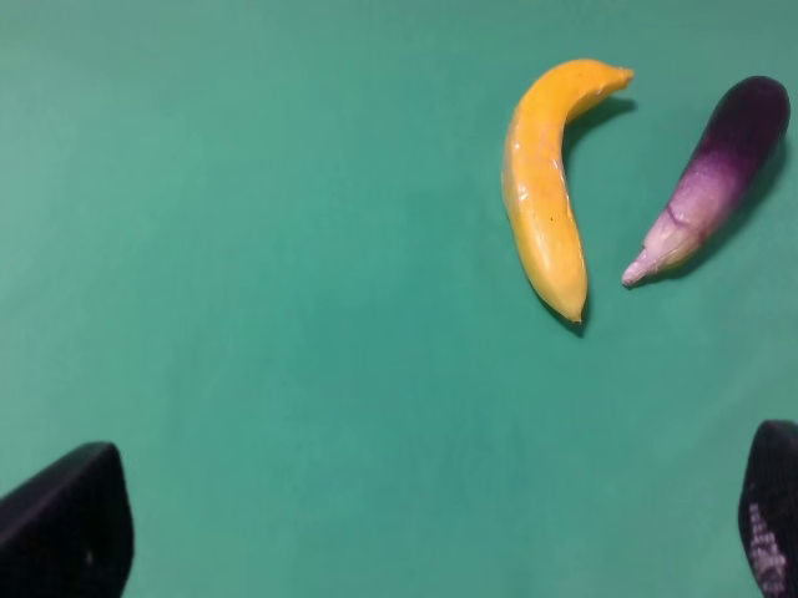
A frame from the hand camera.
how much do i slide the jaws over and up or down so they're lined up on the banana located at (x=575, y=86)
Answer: 0.099m to the right and 0.018m up, roughly.
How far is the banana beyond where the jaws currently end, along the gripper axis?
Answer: Roughly 0.363m.
